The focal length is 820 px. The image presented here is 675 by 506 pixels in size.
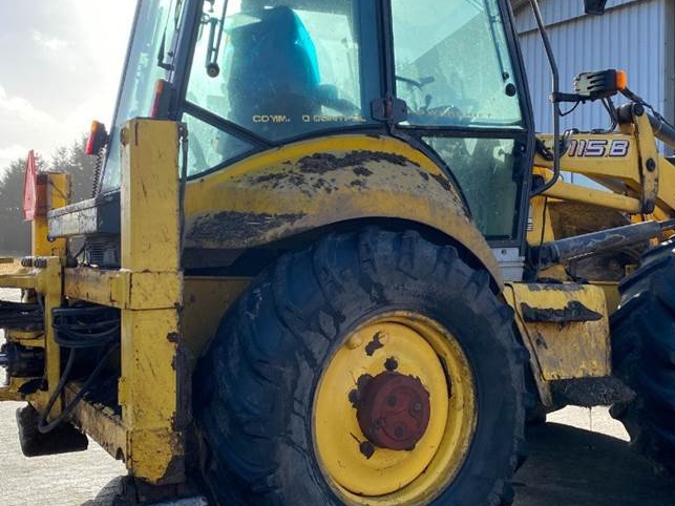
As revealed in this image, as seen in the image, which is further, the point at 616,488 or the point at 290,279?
the point at 616,488

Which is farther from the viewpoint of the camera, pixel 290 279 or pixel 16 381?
pixel 16 381

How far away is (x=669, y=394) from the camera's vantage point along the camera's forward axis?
12.2ft

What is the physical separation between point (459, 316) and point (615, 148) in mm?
2269

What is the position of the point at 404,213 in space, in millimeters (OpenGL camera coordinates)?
(246, 145, -2981)

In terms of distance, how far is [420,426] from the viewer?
9.67ft

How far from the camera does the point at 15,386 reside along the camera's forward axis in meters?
3.54

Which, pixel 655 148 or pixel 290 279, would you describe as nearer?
pixel 290 279

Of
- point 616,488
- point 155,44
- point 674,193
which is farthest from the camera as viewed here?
point 674,193

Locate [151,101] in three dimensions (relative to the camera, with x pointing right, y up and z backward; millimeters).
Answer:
(-776, 634, -3413)

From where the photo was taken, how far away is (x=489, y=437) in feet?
10.1

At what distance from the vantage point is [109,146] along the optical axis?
377 centimetres

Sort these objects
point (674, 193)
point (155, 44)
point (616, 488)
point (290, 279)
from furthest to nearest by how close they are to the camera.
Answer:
1. point (674, 193)
2. point (616, 488)
3. point (155, 44)
4. point (290, 279)

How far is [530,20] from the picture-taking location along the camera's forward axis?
12.4 m

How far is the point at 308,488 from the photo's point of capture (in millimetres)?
2669

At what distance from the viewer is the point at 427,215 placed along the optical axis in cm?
305

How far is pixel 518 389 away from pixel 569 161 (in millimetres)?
1912

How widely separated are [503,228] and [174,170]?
1858 millimetres

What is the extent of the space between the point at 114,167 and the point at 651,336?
2562 mm

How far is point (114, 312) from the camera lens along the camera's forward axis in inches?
119

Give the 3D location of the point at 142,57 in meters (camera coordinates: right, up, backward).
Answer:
(-0.90, 0.91, -3.77)

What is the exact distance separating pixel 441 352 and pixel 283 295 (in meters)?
0.75

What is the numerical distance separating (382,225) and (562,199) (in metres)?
1.93
